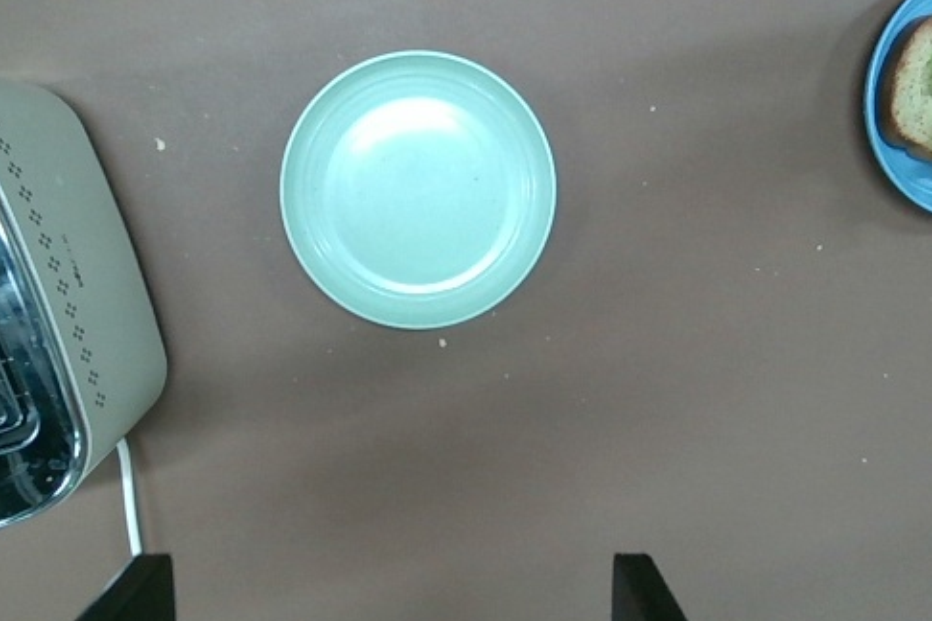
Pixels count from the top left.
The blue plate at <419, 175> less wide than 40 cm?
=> Yes
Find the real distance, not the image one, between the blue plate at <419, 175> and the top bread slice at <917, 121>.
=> 38.2 cm
